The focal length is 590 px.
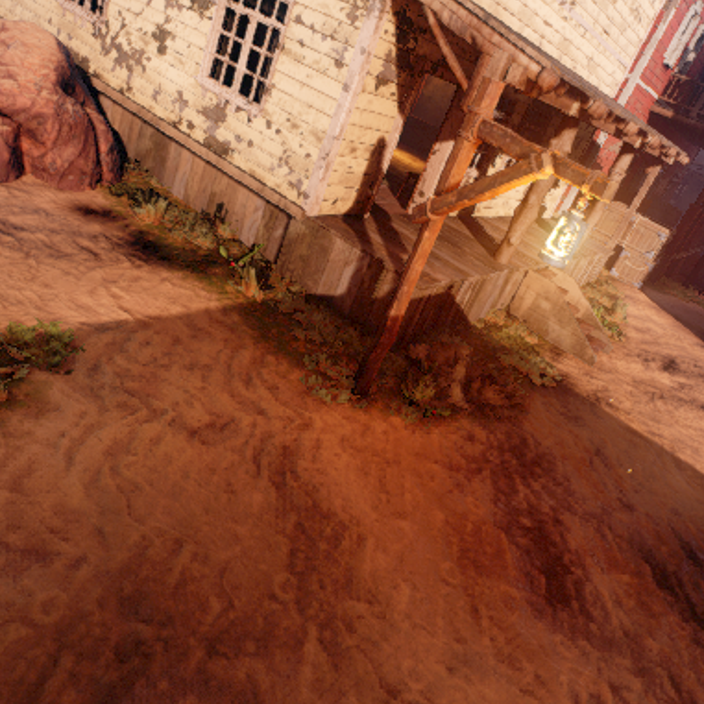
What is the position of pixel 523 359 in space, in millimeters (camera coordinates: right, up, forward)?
(2605, -91, 8851)

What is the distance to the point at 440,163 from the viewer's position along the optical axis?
9667 millimetres

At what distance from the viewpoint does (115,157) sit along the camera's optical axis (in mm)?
9028

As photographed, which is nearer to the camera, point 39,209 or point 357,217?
point 39,209

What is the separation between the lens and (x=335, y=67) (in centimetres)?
728

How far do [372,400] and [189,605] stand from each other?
3.21 m

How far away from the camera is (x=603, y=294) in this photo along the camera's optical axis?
48.7 feet

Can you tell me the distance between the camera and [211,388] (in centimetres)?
561

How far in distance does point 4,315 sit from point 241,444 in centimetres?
249

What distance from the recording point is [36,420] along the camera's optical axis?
4.54 m

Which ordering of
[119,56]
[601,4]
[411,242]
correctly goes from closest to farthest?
[411,242] < [119,56] < [601,4]

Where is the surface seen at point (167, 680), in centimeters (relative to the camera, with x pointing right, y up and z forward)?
(-99, -176, 330)

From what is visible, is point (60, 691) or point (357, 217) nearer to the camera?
point (60, 691)

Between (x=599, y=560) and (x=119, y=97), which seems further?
(x=119, y=97)

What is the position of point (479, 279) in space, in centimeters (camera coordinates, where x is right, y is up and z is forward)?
(191, 109, 871)

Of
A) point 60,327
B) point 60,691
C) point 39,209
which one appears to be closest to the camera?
point 60,691

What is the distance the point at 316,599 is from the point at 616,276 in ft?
52.4

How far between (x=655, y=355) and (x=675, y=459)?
4.41 m

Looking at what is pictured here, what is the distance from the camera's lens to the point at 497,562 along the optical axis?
16.4 feet

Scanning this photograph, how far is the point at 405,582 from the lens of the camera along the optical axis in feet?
14.6

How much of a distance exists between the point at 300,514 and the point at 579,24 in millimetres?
10716

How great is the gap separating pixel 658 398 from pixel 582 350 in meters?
1.49

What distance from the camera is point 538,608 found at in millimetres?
4734
